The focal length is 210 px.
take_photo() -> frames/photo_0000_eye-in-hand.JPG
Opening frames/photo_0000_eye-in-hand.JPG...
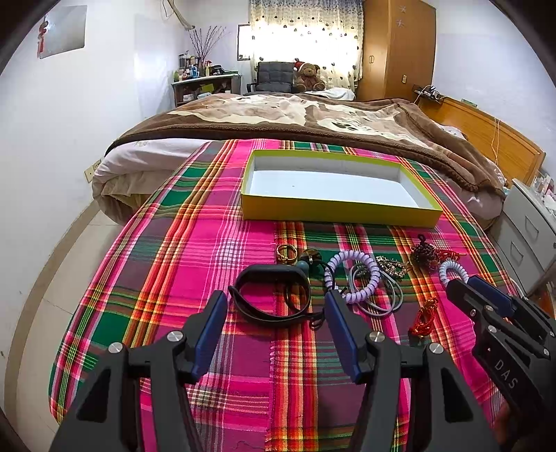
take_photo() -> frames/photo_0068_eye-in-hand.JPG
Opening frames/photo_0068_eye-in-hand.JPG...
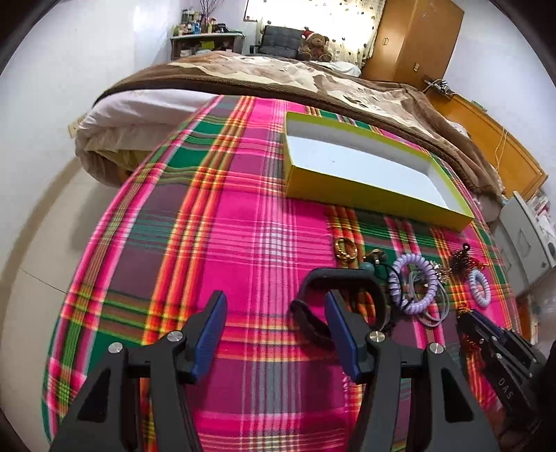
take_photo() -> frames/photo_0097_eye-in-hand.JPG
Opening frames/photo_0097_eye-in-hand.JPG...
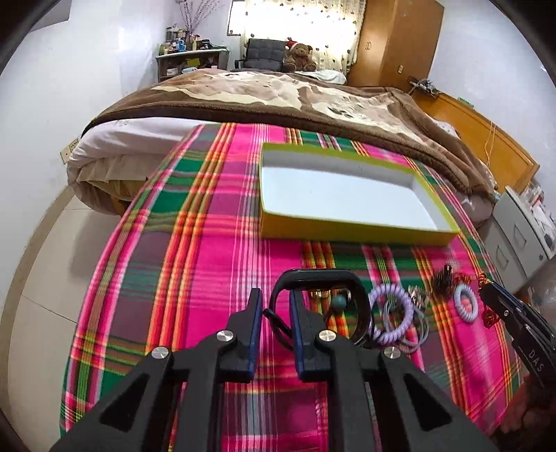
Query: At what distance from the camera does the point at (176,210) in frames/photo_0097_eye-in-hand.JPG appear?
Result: Maybe 0.212m.
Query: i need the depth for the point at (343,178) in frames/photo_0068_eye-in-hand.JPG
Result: Around 0.173m.
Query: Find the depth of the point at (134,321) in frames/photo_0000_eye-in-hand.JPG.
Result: Roughly 0.147m from the viewpoint.
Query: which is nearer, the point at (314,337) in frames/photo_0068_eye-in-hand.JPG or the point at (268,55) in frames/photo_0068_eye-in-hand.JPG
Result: It looks like the point at (314,337) in frames/photo_0068_eye-in-hand.JPG is nearer.
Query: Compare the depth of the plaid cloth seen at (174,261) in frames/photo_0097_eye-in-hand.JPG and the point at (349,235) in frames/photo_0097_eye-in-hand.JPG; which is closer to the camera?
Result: The plaid cloth seen at (174,261) in frames/photo_0097_eye-in-hand.JPG, it seems.
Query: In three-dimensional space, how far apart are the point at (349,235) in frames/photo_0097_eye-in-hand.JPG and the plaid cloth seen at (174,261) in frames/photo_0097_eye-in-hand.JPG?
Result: The distance is about 0.169m.
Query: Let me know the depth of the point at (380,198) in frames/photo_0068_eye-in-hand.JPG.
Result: Maybe 0.188m.
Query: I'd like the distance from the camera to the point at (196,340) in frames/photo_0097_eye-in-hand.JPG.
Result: I'd estimate 0.136m.
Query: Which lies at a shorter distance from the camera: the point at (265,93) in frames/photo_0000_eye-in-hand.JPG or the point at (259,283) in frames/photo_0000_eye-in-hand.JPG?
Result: Pretty sure it's the point at (259,283) in frames/photo_0000_eye-in-hand.JPG.
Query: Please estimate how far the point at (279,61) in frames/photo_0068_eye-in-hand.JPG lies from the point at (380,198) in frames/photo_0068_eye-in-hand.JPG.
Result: Straight line: 1.564m.
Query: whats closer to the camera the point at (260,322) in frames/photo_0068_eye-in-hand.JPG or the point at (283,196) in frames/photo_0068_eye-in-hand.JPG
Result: Going with the point at (260,322) in frames/photo_0068_eye-in-hand.JPG.
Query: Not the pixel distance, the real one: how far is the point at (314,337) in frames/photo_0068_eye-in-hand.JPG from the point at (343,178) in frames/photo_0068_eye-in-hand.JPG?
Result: It's about 0.129m.
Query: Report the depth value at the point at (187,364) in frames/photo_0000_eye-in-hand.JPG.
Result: Its depth is about 0.063m.
